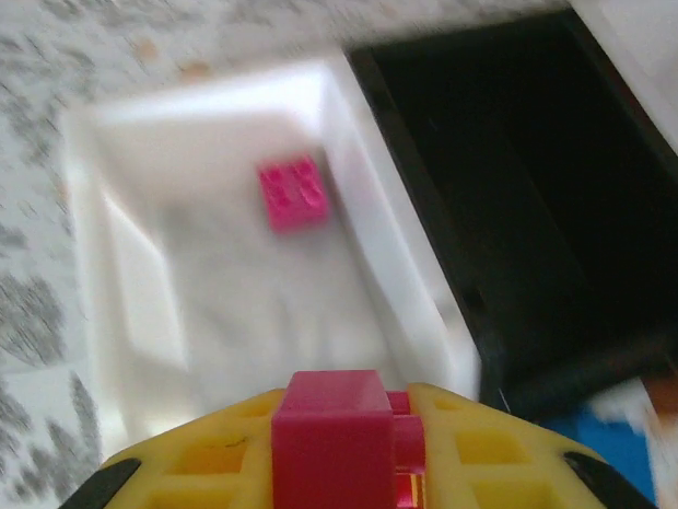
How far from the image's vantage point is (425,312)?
150 millimetres

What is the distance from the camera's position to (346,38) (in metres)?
0.294

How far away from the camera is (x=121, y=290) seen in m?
0.173

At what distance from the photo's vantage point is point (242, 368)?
0.689ft

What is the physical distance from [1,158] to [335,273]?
0.667 feet

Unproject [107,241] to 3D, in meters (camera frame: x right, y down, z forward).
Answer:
(-0.093, -0.005, 0.171)

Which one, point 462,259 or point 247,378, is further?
point 247,378

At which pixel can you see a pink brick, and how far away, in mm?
(329, 421), 61 mm

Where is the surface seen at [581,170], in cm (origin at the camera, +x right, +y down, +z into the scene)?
(12.2, -4.2, 21.1)

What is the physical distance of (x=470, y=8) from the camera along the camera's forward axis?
31.4 cm

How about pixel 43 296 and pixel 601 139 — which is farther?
pixel 43 296

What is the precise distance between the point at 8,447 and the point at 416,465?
0.213 m

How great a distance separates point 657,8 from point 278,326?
0.826ft

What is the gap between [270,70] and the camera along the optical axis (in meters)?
0.183

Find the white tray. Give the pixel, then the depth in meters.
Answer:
[115,219], 0.185 meters

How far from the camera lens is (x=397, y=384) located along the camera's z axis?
211 millimetres

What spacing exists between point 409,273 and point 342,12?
234 millimetres

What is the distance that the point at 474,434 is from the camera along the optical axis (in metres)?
0.071

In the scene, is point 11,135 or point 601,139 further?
point 11,135
